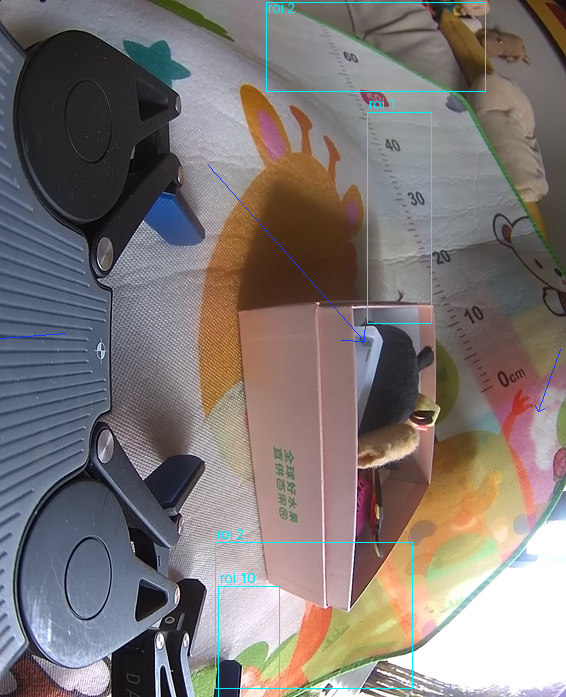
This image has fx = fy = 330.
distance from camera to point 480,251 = 437 mm
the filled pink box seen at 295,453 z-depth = 165 mm
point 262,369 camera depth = 172 mm
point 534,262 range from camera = 420 mm
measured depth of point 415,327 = 295 mm
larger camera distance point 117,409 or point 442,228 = point 442,228
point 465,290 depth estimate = 419 mm
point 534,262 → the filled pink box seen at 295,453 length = 542 mm
